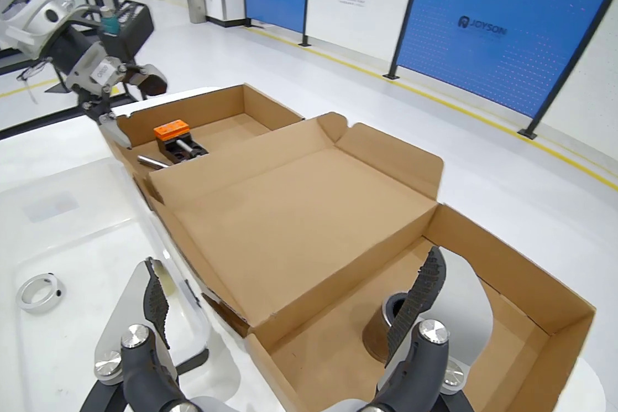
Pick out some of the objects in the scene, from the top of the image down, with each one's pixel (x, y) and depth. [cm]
- brown cardboard box: [225, 118], 62.1 cm
- silver metal ring: [55, 291], 32.0 cm
- silver metal ring: [391, 305], 25.7 cm
- metal cylindrical bushing: [374, 334], 27.7 cm

